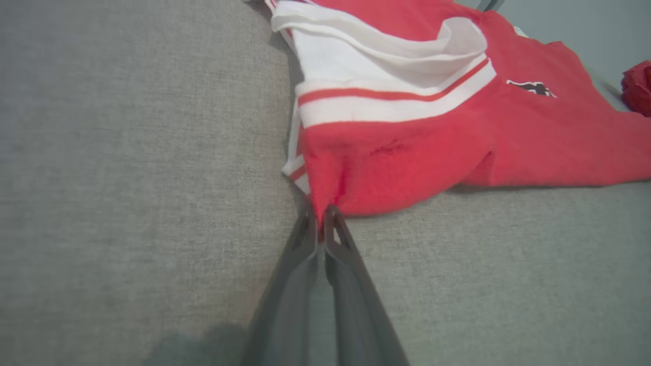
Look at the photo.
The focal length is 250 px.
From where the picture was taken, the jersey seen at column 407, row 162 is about 4.6 inches away.
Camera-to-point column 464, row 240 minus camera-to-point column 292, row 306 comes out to 2.6 inches.
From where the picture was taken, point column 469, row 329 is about 4.4 inches away.
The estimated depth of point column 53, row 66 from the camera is 4.0 inches.
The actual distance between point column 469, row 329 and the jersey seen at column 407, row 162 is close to 3.2 inches.
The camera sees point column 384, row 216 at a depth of 4.7 inches.
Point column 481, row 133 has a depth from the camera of 5.1 inches.
